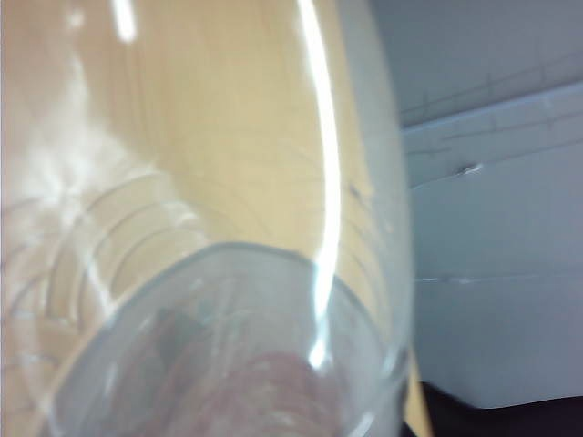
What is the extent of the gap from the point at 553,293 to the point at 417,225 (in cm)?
51.4

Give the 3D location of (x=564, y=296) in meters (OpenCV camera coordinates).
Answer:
(0.911, 0.270, 1.416)

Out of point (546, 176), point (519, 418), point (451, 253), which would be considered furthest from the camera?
point (451, 253)

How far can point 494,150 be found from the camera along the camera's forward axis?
4.899 ft

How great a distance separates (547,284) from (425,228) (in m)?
0.451

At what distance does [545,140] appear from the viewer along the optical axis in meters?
1.409

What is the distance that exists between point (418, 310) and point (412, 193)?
47.6cm

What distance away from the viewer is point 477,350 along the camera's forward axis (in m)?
1.574

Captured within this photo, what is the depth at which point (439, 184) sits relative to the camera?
1.602 metres

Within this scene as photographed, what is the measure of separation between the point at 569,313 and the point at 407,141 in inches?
32.71

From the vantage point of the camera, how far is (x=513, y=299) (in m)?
1.498

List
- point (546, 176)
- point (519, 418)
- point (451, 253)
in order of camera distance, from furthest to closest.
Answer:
point (451, 253) → point (546, 176) → point (519, 418)

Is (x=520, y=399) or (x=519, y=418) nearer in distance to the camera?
(x=519, y=418)

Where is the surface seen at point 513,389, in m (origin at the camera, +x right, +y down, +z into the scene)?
(0.789, 0.627, 1.515)

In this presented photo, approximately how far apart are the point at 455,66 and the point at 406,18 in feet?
0.890

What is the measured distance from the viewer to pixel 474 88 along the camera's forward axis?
1507mm

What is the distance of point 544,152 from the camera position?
4.638ft

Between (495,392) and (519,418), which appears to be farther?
(495,392)

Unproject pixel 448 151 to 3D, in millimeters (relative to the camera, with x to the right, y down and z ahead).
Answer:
(576, -249, 1575)

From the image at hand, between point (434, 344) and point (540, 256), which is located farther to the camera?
point (434, 344)

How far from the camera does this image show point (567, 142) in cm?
137.7

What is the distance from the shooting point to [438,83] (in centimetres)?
157.0

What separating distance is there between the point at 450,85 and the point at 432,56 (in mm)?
131
